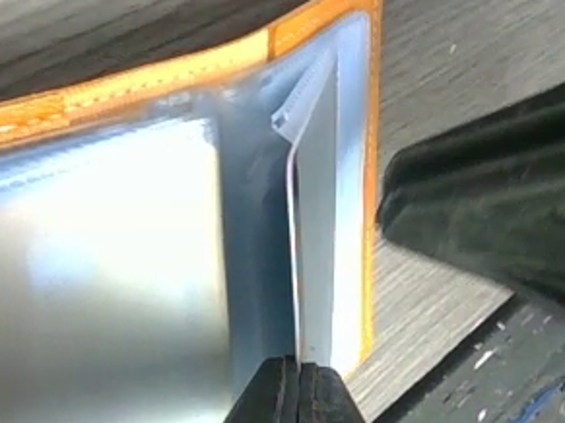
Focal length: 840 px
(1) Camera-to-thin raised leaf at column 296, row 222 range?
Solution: 162 mm.
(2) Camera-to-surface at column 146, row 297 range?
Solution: 138 mm.
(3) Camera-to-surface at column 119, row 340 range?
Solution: 136 mm.
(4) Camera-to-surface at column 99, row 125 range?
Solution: 136 mm.
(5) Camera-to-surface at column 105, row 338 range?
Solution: 133 mm.
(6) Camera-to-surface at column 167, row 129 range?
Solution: 140 mm.
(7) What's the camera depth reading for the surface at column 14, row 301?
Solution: 120 mm.
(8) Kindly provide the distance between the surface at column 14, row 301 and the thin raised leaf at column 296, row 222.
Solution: 60 mm.
